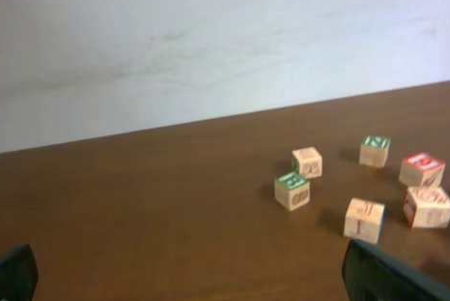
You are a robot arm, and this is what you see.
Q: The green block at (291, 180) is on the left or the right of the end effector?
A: Right
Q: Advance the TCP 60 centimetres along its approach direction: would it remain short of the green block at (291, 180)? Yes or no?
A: No
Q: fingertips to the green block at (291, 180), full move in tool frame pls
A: Right: 12.0 centimetres, down: 13.0 centimetres, forward: 25.4 centimetres
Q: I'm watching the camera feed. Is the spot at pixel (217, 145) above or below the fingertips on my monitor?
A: Above
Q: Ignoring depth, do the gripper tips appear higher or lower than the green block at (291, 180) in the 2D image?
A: Lower
